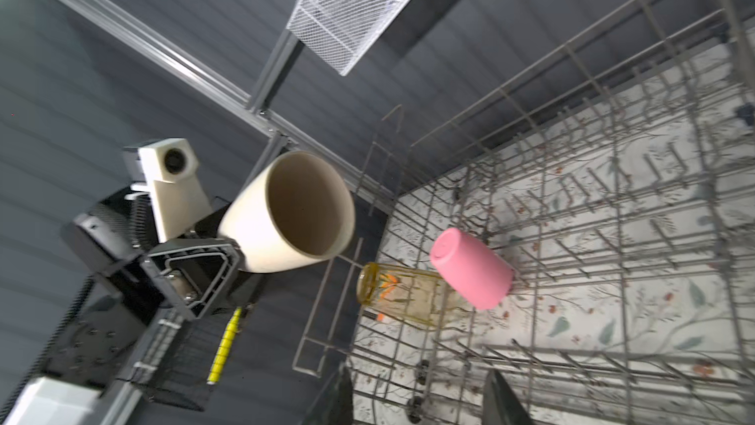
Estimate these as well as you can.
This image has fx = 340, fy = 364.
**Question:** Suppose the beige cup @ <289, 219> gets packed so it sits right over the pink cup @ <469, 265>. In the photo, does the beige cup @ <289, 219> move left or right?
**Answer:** Right.

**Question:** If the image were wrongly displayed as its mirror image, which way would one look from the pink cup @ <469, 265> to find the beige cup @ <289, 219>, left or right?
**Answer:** Right.

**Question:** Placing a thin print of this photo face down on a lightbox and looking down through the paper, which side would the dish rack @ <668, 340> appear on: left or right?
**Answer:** Left.

